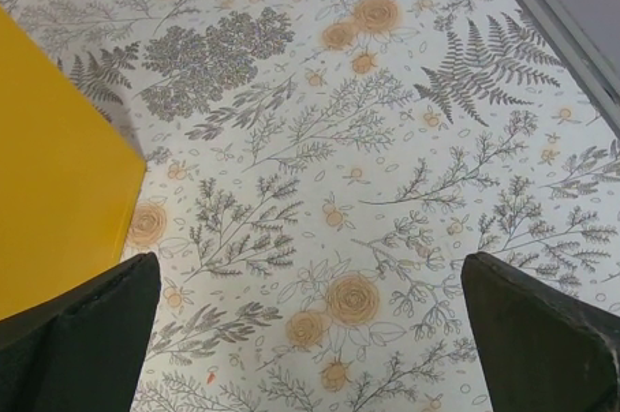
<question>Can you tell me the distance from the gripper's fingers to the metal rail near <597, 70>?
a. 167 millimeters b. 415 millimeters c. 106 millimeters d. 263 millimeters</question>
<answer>b</answer>
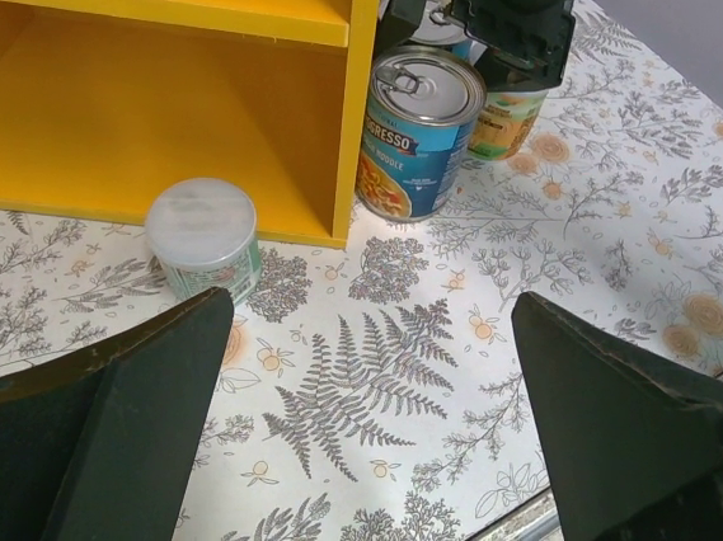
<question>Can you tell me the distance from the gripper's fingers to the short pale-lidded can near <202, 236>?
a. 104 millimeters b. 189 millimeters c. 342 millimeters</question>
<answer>b</answer>
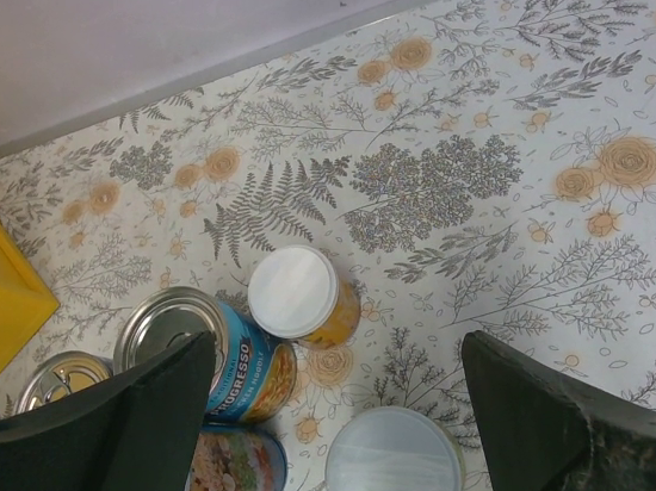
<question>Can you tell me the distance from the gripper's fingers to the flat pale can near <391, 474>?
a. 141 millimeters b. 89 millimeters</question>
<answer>a</answer>
